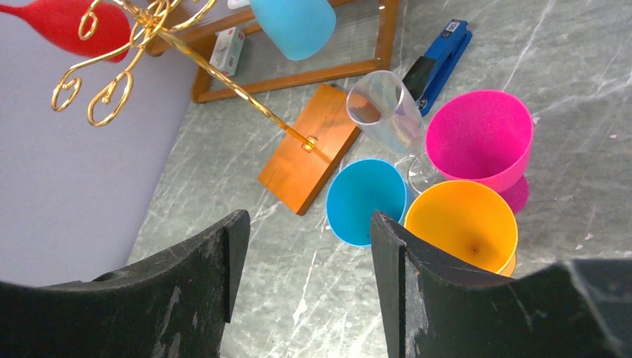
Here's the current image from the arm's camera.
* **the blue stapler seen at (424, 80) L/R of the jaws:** Right
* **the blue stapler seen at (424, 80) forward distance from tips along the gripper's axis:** 303 mm
